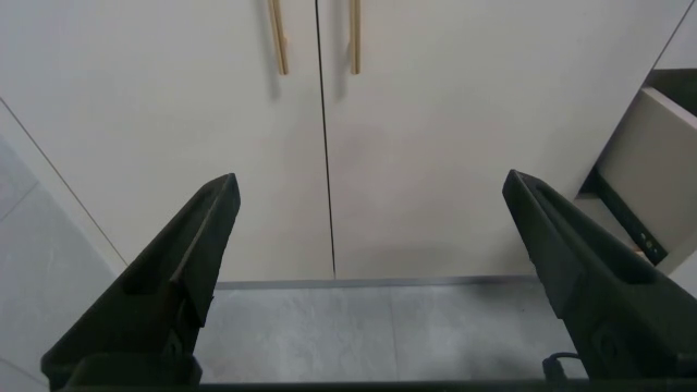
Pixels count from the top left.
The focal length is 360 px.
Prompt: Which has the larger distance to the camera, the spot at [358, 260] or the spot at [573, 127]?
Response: the spot at [358, 260]

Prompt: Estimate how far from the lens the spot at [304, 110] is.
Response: roughly 42.2 cm

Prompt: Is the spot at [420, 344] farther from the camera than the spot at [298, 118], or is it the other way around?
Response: the spot at [420, 344]

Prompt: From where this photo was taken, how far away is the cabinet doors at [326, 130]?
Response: roughly 44.1 cm

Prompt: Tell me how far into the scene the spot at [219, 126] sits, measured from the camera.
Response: roughly 43.6 cm

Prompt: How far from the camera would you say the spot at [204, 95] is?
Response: roughly 40.6 cm

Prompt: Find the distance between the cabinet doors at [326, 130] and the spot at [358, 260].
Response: roughly 27.3 cm

